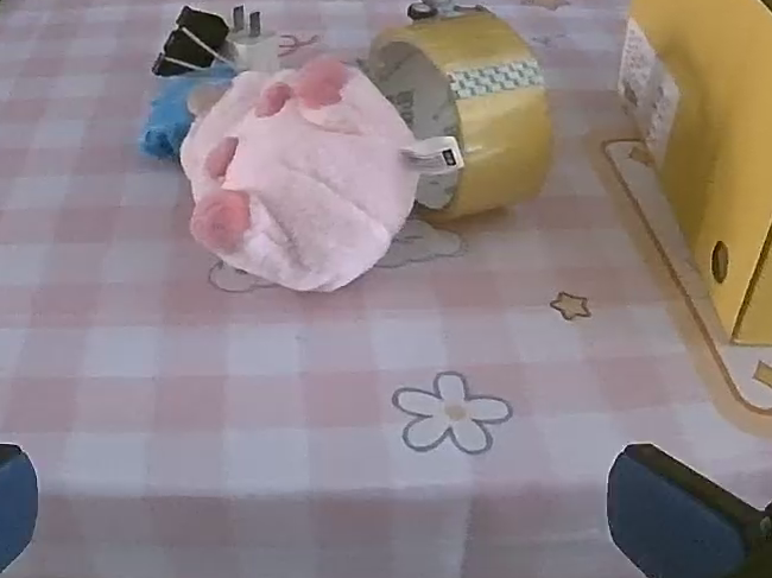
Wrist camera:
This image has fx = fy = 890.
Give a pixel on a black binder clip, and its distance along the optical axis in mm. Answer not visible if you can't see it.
(184, 39), 461 millimeters
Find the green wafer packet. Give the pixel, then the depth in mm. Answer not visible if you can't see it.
not visible
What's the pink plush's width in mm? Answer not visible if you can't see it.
It measures about 90 millimeters.
